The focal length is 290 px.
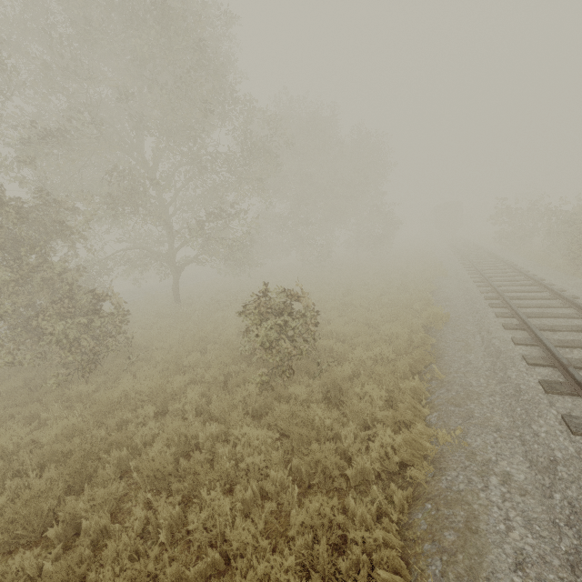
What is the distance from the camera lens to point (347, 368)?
22.7 feet

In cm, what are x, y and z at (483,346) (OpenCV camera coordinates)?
(467, 136, 707)

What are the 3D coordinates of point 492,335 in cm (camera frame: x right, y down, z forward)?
(513, 112, 741)

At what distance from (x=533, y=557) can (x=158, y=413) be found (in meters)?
6.81

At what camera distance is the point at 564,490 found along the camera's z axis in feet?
10.5

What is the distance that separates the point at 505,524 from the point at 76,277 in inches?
447

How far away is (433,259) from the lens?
70.5ft

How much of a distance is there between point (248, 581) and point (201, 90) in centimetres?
1414

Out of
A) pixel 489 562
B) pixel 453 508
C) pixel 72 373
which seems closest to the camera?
pixel 489 562

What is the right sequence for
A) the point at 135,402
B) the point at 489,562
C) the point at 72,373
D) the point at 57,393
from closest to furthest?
the point at 489,562
the point at 135,402
the point at 57,393
the point at 72,373

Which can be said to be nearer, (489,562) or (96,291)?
(489,562)

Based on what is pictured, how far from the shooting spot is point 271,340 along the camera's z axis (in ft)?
22.2

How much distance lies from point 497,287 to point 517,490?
9.29 metres

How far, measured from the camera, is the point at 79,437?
5703mm

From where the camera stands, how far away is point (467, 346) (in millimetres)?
7211

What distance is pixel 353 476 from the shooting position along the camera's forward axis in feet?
14.3

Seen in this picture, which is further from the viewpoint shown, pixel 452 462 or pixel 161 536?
pixel 452 462

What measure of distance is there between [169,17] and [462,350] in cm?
1482

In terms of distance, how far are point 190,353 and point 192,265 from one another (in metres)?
34.1

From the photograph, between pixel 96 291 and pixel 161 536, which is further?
pixel 96 291

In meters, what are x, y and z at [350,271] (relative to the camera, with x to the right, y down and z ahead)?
(4.40, -1.45, 21.52)

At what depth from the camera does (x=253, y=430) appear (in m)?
4.90
